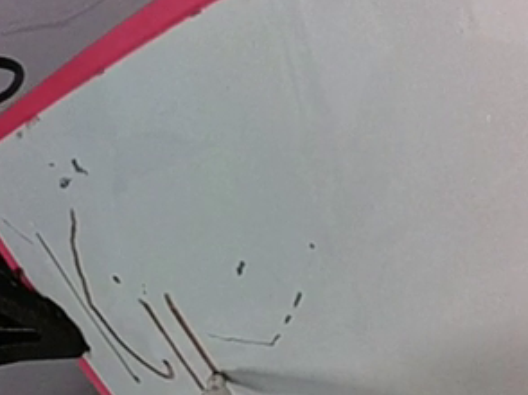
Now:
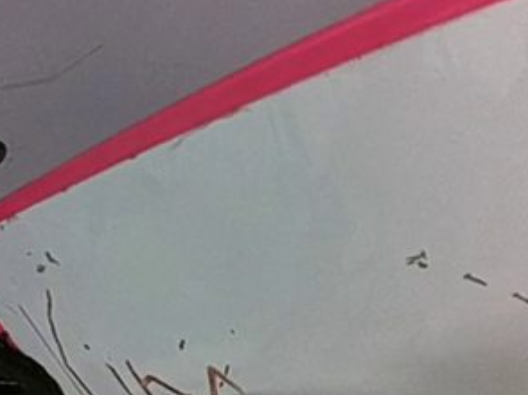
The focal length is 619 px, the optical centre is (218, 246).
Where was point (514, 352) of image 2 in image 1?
out of view
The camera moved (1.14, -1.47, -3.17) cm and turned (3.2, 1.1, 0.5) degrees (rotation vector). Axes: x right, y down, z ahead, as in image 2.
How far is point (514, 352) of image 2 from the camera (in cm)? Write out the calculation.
Same point in image 1: out of view, so can't triangulate
Depth by eye: about 9.9 cm
